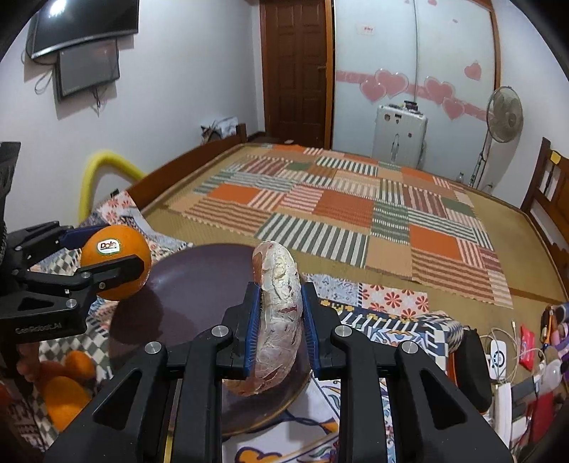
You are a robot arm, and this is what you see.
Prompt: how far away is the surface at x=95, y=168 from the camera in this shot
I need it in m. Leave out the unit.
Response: 0.88

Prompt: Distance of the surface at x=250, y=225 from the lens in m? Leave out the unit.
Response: 0.62

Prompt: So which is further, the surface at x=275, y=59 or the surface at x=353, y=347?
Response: surface at x=275, y=59

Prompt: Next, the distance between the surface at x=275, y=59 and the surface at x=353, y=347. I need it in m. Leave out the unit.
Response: 2.82

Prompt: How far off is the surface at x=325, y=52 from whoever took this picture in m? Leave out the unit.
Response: 1.71

